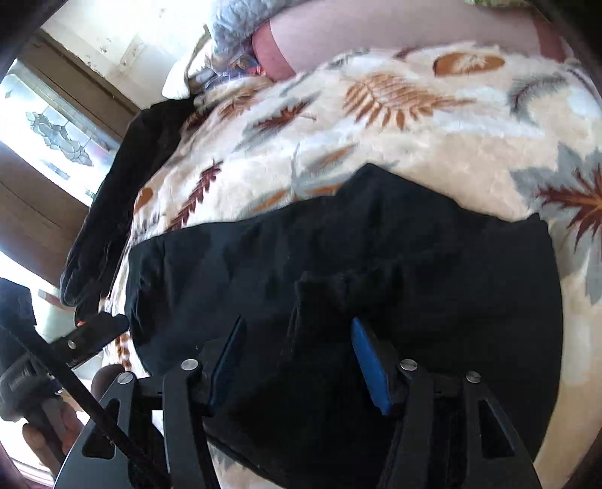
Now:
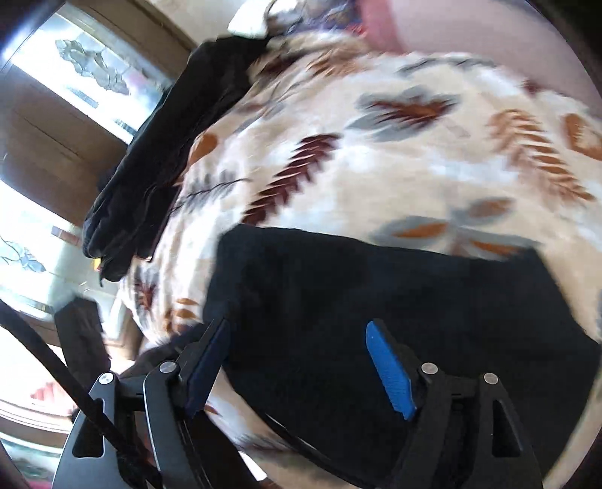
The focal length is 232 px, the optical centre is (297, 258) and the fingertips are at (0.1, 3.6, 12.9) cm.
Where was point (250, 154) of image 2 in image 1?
[168, 194]
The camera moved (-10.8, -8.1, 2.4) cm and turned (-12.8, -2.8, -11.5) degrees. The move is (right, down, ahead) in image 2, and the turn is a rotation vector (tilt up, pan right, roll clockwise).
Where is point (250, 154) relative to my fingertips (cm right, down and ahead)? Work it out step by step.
Same point in image 1: (168, 194)
Lens distortion: too large to triangulate
Depth by eye ≈ 29.7 cm
Right of the camera ≈ -6.5 cm
Down from the camera ≈ -14.6 cm
From the fingertips = (right, down, depth) - fingertips = (-6.5, -14.6, 29.7) - (0.1, 3.6, 12.9) = (-6.6, -18.2, 16.8) cm
Between the fingers? no
